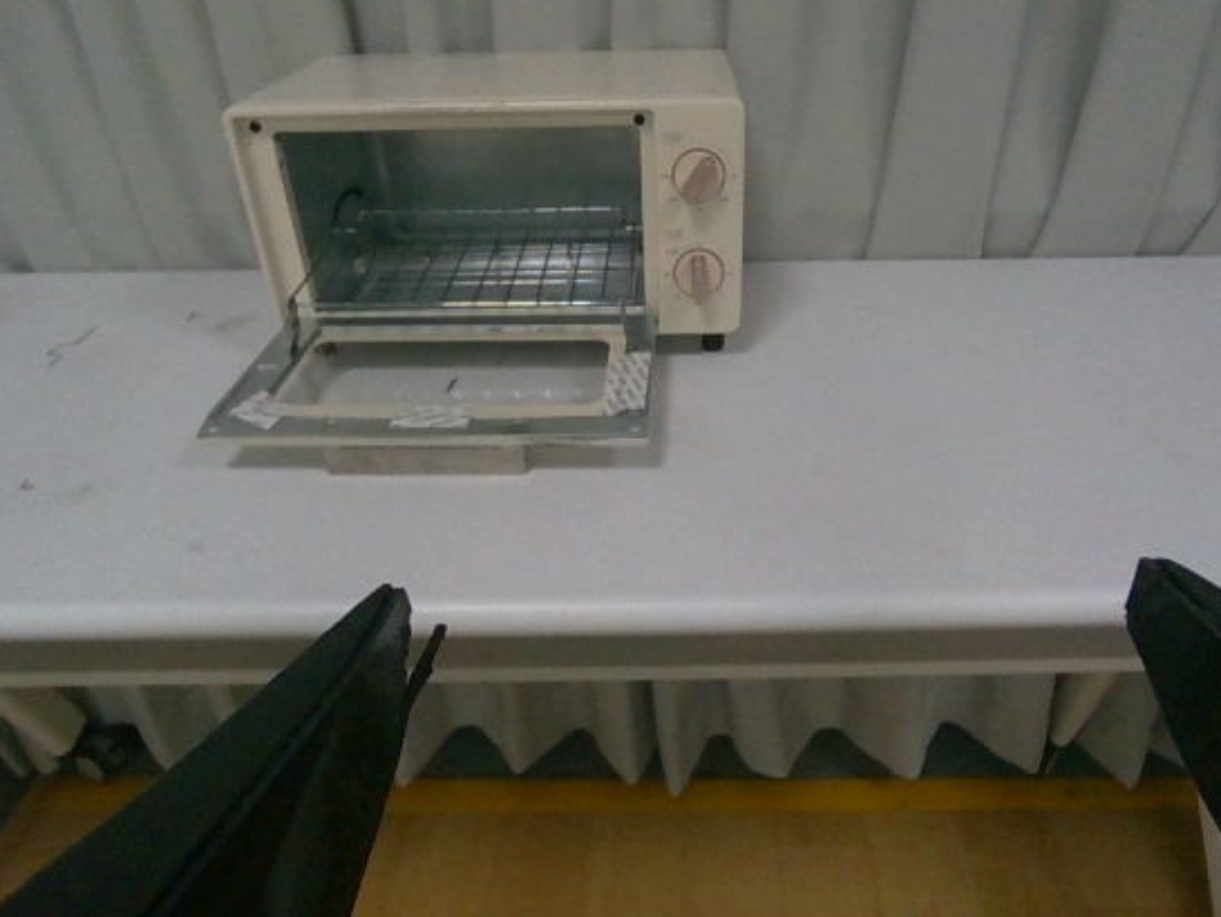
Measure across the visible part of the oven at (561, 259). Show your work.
True size: about 36.0 cm
Opposite edges: (260, 259), (741, 259)
Apparent size = 741 - 260 = 481 px
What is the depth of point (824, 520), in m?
0.53
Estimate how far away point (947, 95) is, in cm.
74.5
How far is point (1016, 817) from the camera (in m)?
1.05
